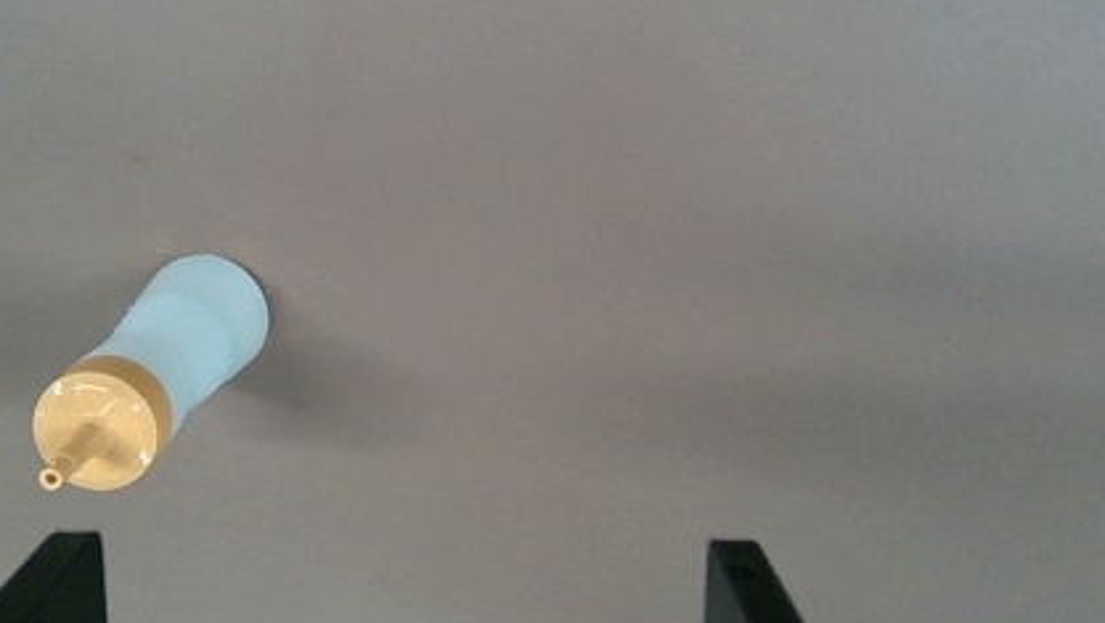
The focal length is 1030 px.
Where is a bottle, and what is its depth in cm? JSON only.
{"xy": [157, 372], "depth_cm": 43.8}
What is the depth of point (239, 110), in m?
0.552
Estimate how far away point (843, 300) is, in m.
0.558
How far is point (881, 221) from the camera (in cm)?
55.0
